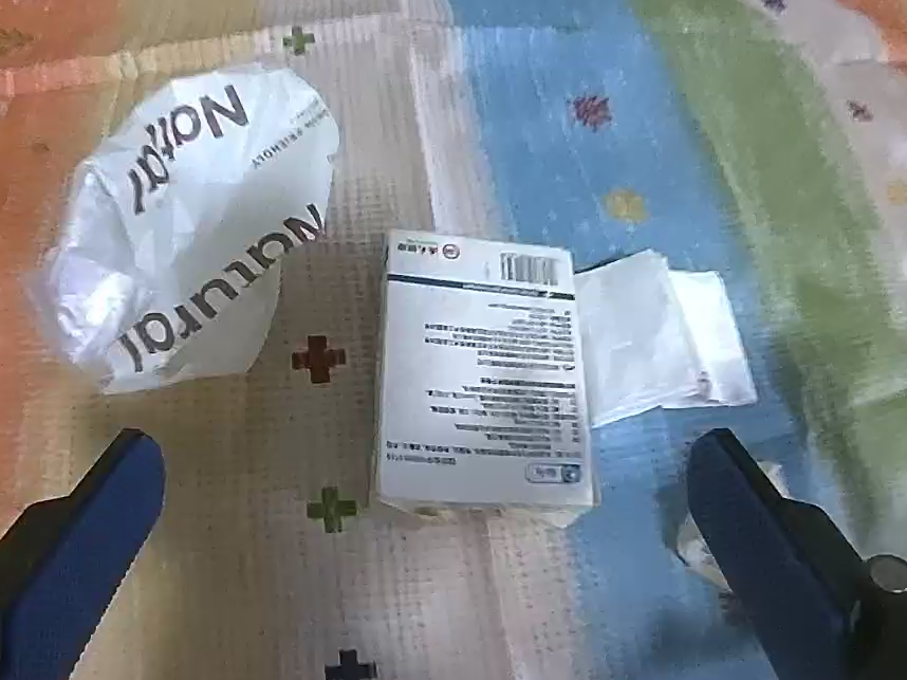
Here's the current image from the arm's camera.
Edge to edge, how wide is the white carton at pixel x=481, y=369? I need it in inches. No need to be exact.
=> approx. 3 in
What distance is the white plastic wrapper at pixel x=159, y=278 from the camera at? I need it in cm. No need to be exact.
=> approx. 18 cm
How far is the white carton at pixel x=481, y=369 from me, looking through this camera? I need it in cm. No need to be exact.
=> approx. 21 cm
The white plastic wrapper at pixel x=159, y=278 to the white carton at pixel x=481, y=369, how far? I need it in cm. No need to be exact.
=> approx. 11 cm
